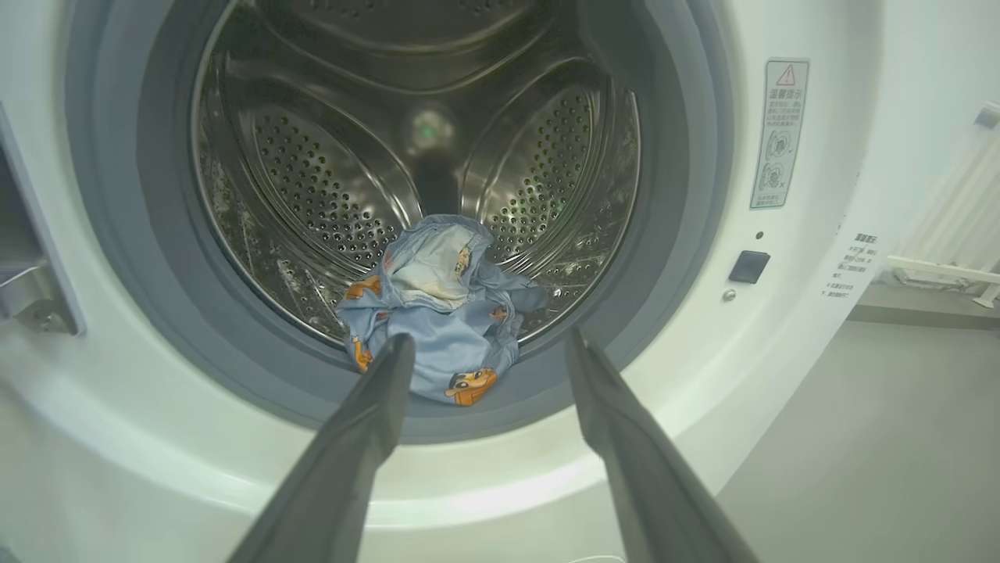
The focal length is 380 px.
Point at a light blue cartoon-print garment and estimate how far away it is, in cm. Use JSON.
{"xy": [439, 295], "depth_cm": 31.2}
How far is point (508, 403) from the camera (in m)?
0.269
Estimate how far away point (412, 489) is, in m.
0.298
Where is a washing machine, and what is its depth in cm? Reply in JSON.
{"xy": [689, 147], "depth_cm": 19.7}
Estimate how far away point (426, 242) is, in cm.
32.5
